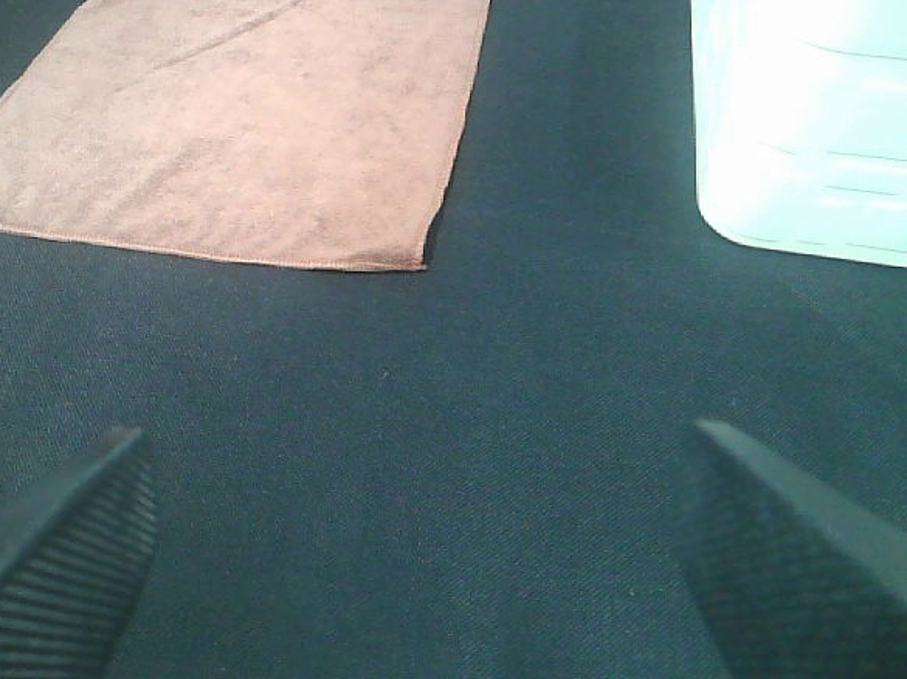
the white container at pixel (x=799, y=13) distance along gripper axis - 0.260 m
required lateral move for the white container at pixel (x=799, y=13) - right
